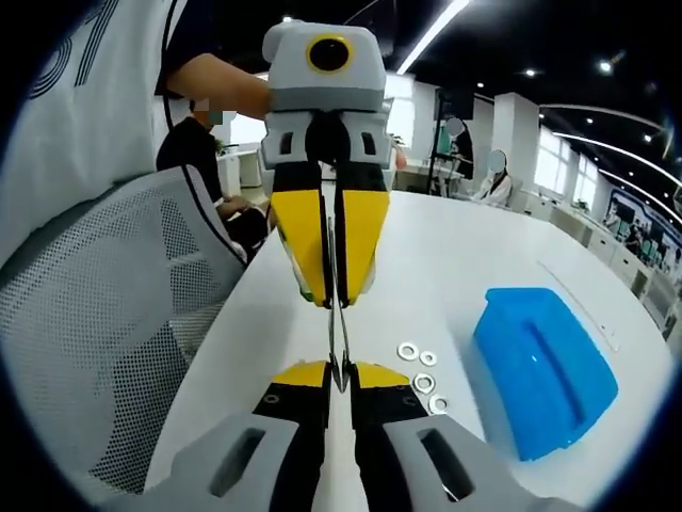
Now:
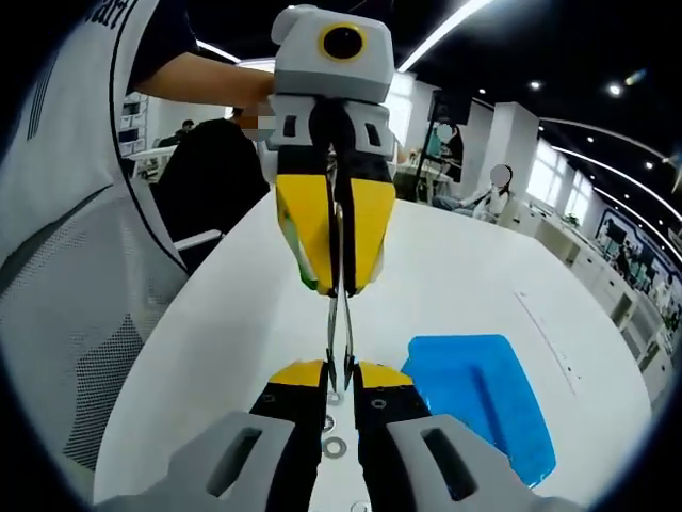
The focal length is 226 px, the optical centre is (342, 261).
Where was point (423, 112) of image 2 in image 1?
[428, 112]
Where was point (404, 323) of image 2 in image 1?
[464, 292]
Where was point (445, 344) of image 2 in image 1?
[511, 294]
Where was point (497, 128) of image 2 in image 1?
[499, 120]
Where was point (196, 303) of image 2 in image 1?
[261, 290]
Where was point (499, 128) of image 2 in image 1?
[501, 120]
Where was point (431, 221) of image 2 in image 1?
[457, 211]
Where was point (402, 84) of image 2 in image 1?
[403, 87]
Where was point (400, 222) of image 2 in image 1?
[431, 213]
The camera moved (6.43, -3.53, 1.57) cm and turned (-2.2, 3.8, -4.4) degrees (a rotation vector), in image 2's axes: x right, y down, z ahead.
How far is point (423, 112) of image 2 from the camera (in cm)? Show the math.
In image 1: (428, 112)
Lens distortion: too large to triangulate
Depth by eye ~ 333.2 cm
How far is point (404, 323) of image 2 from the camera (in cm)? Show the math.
In image 1: (464, 292)
Lens distortion: too large to triangulate
Depth by eye ~ 26.6 cm
